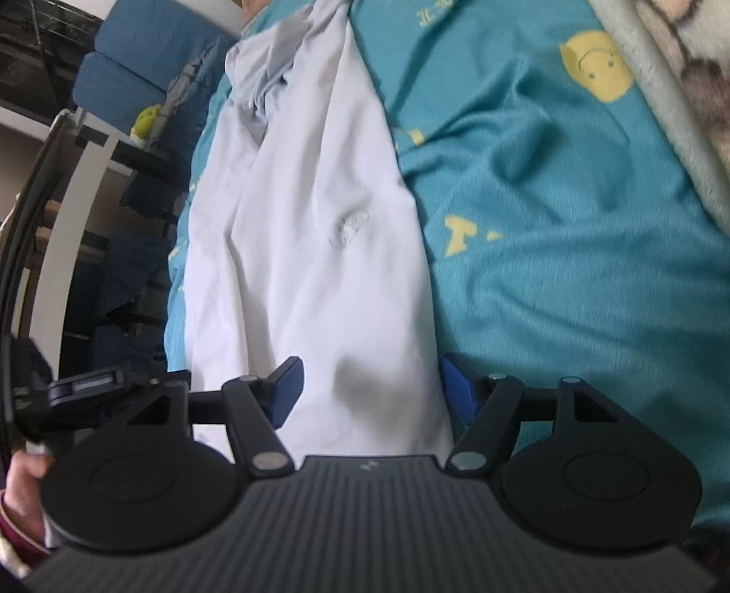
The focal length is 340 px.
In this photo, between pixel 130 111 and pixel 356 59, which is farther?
pixel 130 111

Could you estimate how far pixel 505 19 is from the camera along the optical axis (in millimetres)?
218

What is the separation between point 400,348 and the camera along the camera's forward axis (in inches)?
6.49

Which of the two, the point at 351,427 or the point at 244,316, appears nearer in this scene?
the point at 351,427

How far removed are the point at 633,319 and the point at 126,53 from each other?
1.70 meters

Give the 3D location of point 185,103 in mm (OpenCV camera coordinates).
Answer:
(-619, -606, 890)

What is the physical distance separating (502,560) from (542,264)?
0.459 ft

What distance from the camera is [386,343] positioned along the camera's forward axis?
171 mm

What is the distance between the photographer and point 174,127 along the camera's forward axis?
0.95 m

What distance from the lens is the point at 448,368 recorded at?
0.13 metres

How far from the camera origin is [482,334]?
0.16 m

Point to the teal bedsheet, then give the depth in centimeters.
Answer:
(570, 205), 14.7 centimeters

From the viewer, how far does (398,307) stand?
6.80 inches

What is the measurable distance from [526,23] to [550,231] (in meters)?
0.21

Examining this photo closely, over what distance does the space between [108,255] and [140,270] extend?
0.512 ft

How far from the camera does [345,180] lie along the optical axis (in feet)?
0.72

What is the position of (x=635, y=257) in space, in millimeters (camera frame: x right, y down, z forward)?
(123, -13, 122)
